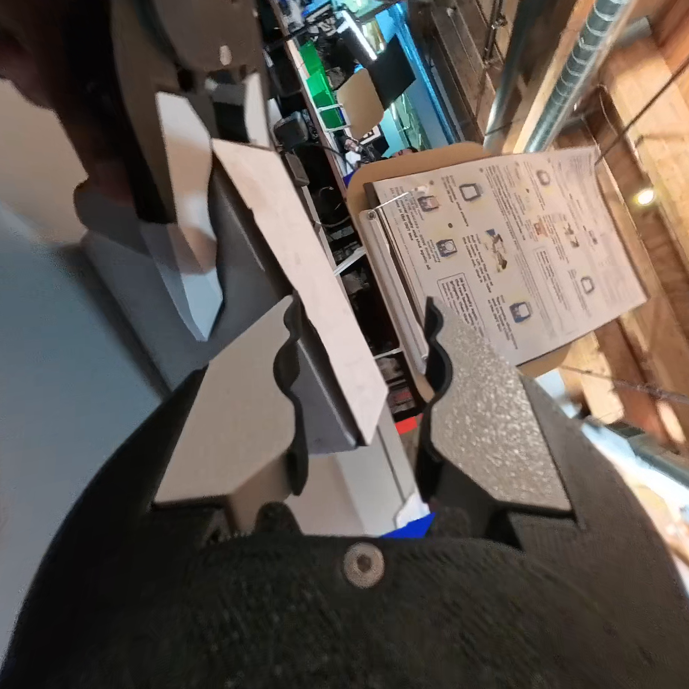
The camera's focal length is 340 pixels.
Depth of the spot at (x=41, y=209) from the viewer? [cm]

About 18 cm from the camera.

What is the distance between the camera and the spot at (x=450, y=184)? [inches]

Looks like 18 in.

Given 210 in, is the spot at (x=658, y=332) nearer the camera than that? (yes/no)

Yes.

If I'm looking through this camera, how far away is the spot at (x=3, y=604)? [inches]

I'd estimate 5 in.

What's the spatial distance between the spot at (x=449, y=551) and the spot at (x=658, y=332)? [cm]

About 513 cm, straight-line.

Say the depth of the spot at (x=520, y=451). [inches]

Maybe 3 in.

